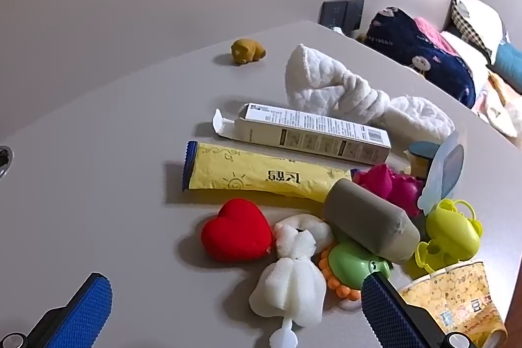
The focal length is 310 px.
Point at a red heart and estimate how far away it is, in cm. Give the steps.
Location: (238, 234)
Edges: (206, 250), (264, 217)
Size in pixels = √((264 − 206)² + (250 − 217)²) = 67 px
Physical size ≈ 4.5 cm
Depth = focal length × physical size ÷ size in pixels = 310 × 4.5 ÷ 67 = 20.8 cm
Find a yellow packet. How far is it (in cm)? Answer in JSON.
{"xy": [210, 165], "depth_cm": 23.4}
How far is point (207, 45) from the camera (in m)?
0.416
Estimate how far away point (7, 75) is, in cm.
23.9
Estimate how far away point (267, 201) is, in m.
0.245
